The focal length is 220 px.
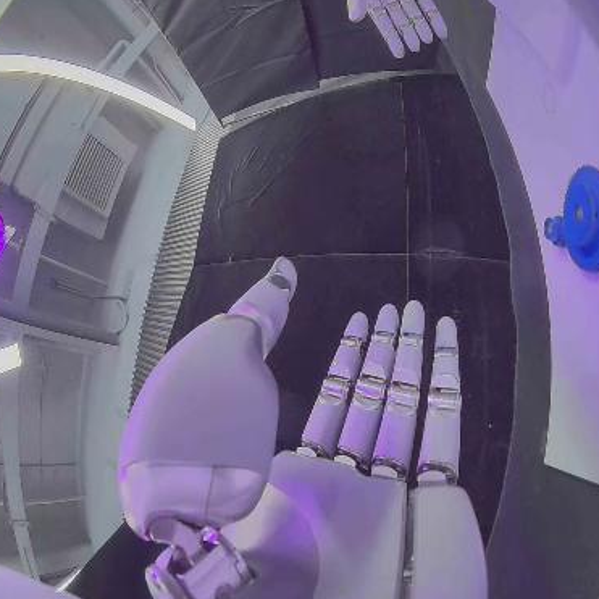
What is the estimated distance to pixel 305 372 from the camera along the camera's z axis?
682mm

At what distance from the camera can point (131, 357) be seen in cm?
108.8

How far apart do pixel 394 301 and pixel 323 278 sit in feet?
0.788

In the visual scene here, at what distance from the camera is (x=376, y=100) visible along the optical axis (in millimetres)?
834

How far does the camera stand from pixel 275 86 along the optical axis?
1006 millimetres

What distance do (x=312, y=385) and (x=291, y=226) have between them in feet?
1.580

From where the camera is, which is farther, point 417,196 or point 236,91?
point 236,91

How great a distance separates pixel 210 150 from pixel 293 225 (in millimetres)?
891

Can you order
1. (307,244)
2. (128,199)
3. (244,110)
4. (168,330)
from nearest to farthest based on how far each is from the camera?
(307,244) → (168,330) → (244,110) → (128,199)

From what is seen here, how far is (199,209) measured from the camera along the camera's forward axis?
3.728 ft

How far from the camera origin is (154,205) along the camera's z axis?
137.3 centimetres

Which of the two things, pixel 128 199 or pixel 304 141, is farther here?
pixel 128 199

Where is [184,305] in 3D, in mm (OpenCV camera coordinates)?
(-560, 16, 987)

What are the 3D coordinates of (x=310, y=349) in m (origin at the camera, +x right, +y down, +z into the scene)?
(0.037, 0.128, 0.695)

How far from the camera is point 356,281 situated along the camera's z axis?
692mm

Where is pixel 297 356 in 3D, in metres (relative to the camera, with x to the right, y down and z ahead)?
(-0.005, 0.148, 0.706)

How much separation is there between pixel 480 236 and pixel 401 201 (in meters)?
0.278

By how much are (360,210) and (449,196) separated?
0.314 m

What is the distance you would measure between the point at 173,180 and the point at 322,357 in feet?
4.813

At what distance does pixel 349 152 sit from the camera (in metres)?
0.822

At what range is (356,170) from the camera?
0.789 metres

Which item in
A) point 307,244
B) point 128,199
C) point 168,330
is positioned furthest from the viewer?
point 128,199

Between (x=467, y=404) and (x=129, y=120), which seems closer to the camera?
(x=467, y=404)
